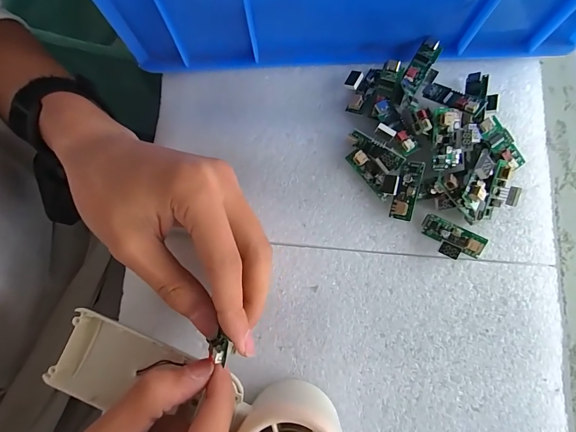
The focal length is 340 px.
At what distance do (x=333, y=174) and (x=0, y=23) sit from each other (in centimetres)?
27.8

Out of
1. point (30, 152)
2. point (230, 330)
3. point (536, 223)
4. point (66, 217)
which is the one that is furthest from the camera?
point (30, 152)

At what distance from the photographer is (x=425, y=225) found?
222mm

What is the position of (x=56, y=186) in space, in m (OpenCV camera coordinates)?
(-0.161, -0.020, 0.238)

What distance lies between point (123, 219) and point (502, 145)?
0.234 m

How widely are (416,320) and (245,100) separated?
0.618 feet

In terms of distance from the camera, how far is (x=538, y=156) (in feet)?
0.767

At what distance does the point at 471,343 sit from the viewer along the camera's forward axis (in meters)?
0.210

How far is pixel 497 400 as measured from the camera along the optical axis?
0.204 metres

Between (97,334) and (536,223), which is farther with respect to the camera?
(536,223)

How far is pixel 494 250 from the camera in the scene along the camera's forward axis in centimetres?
22.1

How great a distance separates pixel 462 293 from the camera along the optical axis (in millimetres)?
215

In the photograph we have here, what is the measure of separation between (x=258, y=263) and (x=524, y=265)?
170mm

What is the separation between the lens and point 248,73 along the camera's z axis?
0.819 feet

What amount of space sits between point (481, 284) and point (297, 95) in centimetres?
17.6

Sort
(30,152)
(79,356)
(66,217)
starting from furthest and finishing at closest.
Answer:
(30,152)
(66,217)
(79,356)

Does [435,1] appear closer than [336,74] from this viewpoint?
Yes

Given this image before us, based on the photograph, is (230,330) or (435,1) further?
(435,1)

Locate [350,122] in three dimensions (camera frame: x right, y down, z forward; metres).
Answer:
(0.044, -0.066, 0.240)

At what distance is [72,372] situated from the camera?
0.625ft

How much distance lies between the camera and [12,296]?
0.857 feet

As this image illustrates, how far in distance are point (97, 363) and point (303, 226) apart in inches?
5.69

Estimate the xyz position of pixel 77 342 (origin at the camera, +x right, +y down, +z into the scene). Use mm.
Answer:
(-120, 72, 196)
